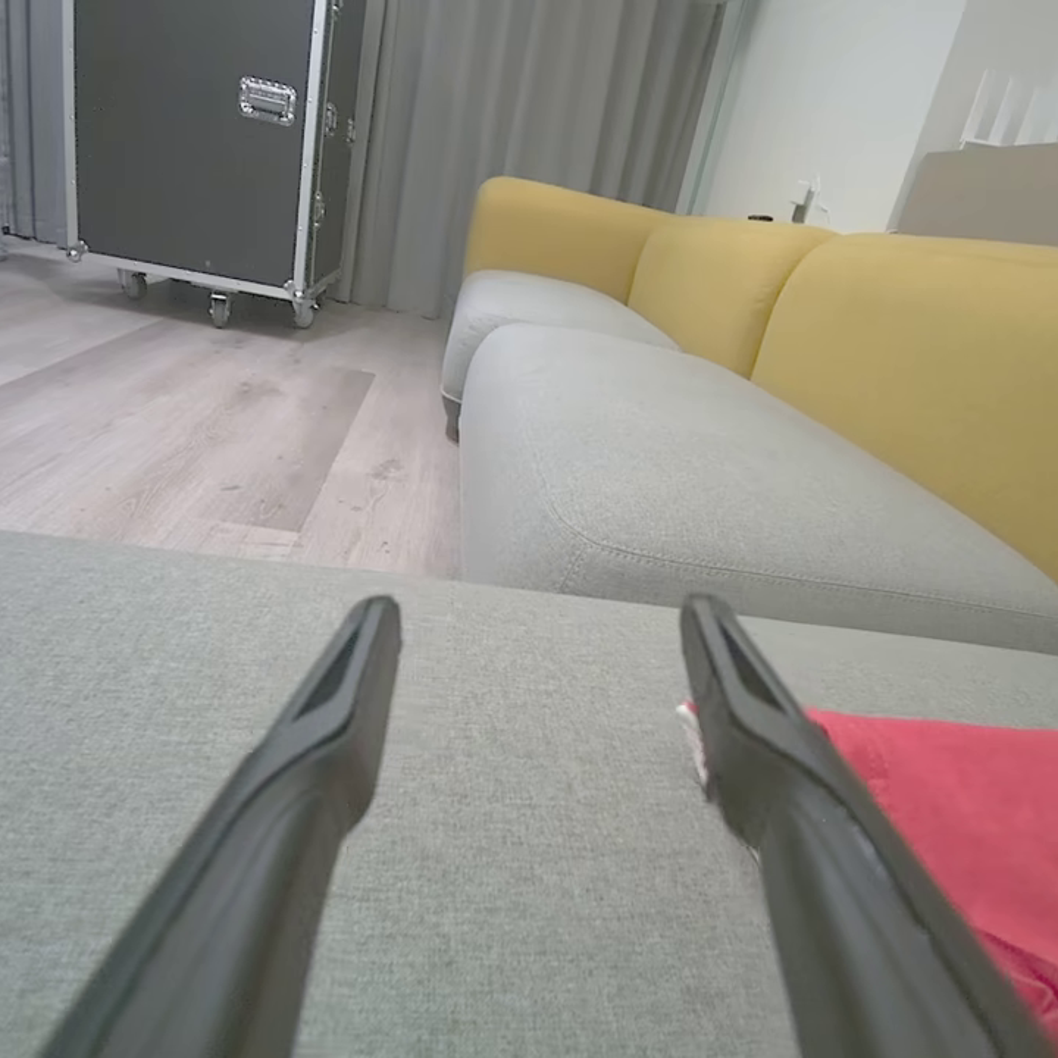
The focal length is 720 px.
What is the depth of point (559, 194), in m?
2.587
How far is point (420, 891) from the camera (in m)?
0.195
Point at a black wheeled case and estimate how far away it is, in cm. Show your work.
Location: (197, 131)
Endpoints: (74, 164), (321, 164)
Size in the image = 321 - 74 = 247 px
Real size ≈ 73.8 cm
Depth = focal length × real size / size in the image = 720 × 73.8 / 247 = 215.1 cm
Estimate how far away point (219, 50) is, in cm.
202.0
